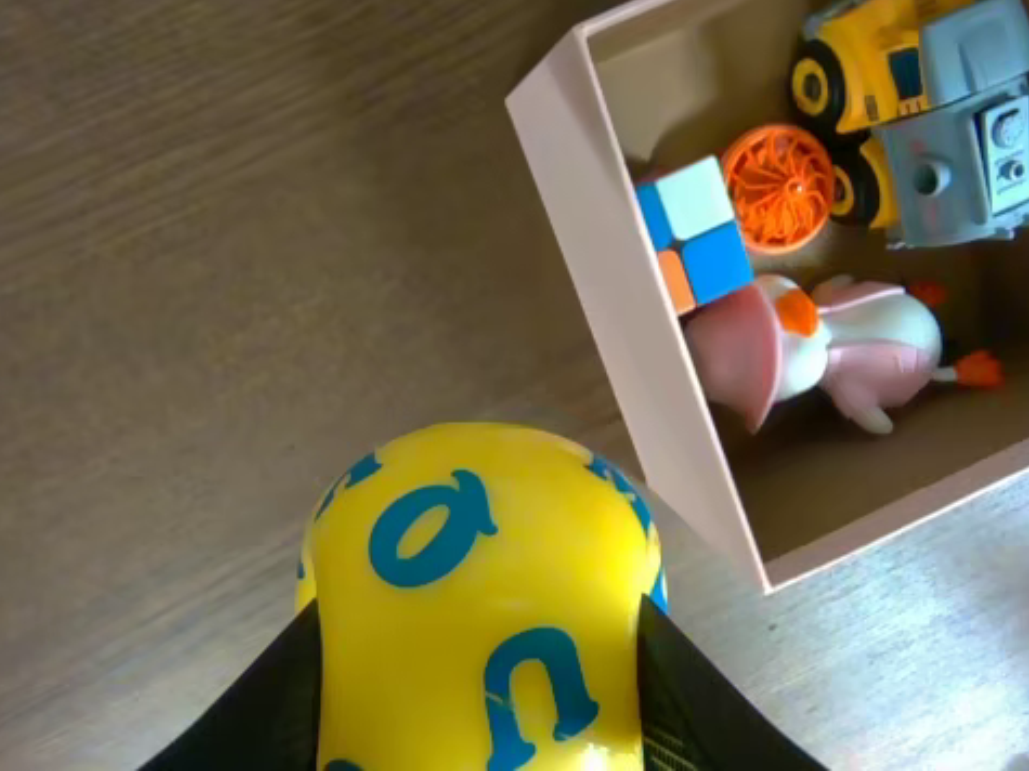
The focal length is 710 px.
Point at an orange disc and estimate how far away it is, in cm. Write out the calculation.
Position in the image: (776, 163)
Edges: (764, 126), (801, 246)
Span in the image = √((801 − 764)² + (246 − 126)²) = 126 px
True span ≈ 5.1 cm
Depth = focal length × true span / span in the image = 710 × 5.1 / 126 = 28.7 cm
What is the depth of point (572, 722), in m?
0.077
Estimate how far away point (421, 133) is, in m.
0.285
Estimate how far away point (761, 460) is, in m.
0.309
